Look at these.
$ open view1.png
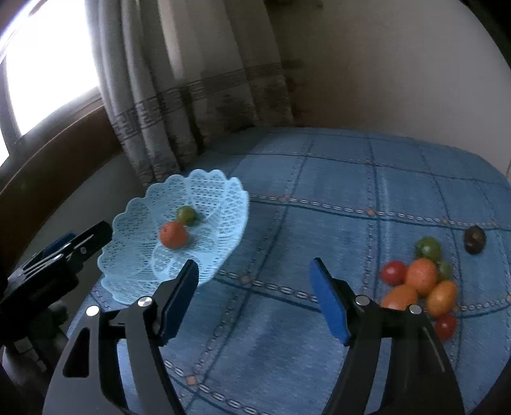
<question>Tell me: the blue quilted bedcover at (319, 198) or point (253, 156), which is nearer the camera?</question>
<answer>The blue quilted bedcover at (319, 198)</answer>
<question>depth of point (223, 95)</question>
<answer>0.509 meters</answer>
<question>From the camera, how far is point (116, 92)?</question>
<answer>0.218 meters</answer>
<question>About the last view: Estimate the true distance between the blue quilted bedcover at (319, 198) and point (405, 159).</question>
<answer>0.225 meters</answer>
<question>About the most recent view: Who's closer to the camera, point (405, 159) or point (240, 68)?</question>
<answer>Point (405, 159)</answer>
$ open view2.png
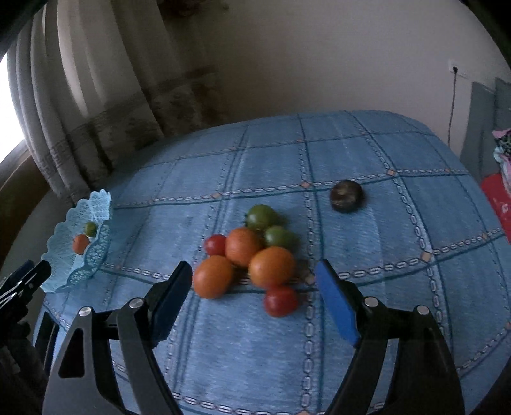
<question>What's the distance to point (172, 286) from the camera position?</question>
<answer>0.083 meters</answer>
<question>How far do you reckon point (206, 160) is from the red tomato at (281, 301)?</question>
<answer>0.293 meters</answer>
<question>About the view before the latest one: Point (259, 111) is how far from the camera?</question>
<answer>0.625 meters</answer>
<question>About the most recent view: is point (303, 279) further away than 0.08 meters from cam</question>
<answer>Yep</answer>
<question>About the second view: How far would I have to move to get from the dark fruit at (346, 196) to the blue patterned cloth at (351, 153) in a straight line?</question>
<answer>0.119 meters</answer>
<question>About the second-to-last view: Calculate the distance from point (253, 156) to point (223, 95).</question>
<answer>0.273 meters</answer>
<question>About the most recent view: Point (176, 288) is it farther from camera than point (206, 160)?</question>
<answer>Nope</answer>
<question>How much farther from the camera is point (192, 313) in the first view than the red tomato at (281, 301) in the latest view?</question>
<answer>0.044 meters</answer>
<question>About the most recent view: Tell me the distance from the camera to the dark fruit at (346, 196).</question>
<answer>0.199 meters</answer>
